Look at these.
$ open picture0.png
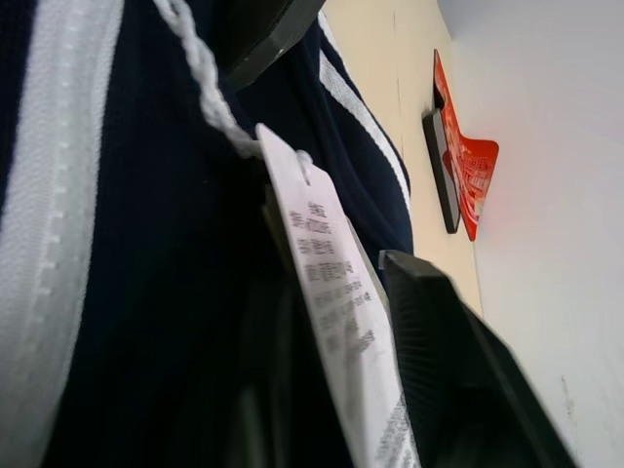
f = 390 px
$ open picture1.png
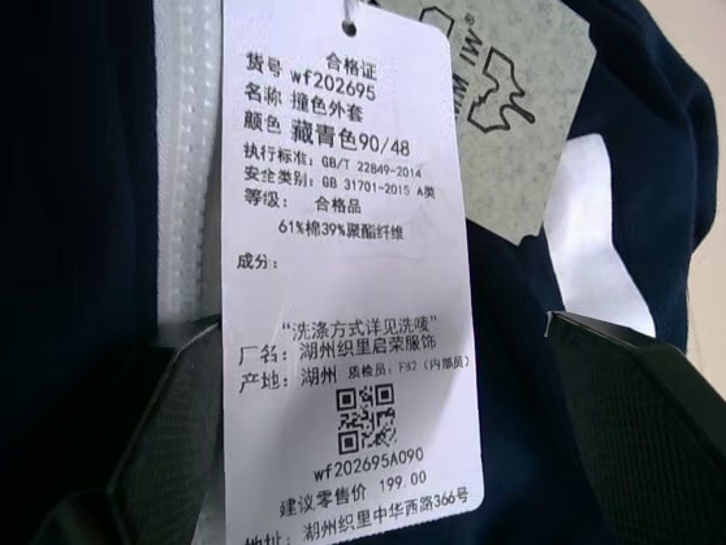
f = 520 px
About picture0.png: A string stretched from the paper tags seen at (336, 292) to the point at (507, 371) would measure 4.0 cm.
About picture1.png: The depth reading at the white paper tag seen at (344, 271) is 9.9 cm.
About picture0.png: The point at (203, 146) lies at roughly 8.9 cm from the camera.
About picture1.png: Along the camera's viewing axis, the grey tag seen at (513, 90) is 13.8 cm out.
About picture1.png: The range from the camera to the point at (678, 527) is 6.3 cm.
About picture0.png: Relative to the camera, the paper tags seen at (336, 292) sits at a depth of 9.2 cm.
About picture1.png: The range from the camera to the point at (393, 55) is 11.3 cm.
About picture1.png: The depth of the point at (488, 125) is 13.2 cm.
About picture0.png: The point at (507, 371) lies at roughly 6.1 cm from the camera.
